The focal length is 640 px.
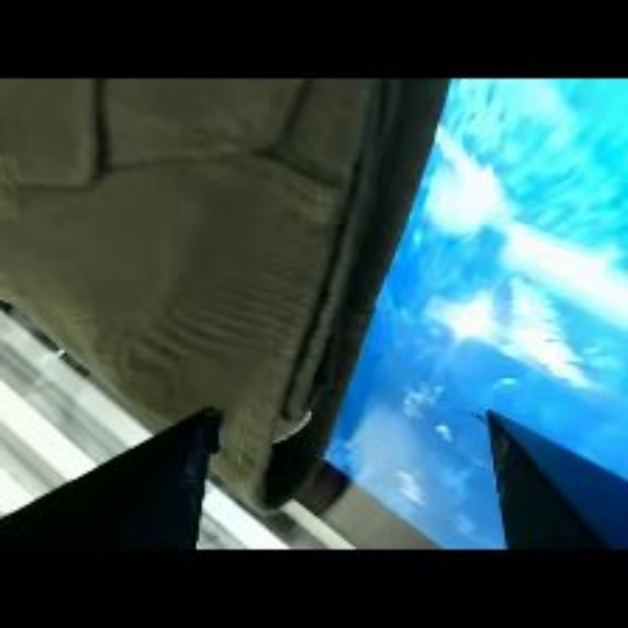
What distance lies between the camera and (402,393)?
23.8cm

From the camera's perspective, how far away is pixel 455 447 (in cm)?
23.6

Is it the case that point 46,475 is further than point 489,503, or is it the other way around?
point 46,475

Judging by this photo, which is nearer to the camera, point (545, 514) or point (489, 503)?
point (545, 514)

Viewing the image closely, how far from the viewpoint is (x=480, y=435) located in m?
0.227

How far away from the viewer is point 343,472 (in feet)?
0.907

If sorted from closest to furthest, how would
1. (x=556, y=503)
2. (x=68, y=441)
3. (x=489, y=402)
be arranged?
1. (x=556, y=503)
2. (x=489, y=402)
3. (x=68, y=441)

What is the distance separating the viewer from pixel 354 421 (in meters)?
0.259

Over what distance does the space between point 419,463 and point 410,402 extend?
0.028m

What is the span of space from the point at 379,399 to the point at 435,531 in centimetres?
6.3

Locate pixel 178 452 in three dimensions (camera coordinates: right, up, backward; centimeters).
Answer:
(-2.0, -2.2, -13.8)

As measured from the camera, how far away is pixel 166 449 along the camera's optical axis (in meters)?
0.138

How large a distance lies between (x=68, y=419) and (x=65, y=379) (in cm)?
2.7

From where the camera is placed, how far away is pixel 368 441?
0.259 m

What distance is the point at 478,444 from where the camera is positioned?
0.230 metres

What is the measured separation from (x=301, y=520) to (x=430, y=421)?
10.1 cm

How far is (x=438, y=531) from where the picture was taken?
0.855 ft

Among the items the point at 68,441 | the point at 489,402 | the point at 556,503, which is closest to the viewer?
the point at 556,503

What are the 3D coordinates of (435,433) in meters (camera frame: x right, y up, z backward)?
(0.061, -0.031, -0.238)

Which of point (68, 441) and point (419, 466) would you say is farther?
point (68, 441)

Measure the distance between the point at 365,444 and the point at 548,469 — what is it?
0.136 metres

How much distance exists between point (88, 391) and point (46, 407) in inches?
1.76

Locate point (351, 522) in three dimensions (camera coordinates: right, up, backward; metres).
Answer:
(0.036, -0.078, -0.289)
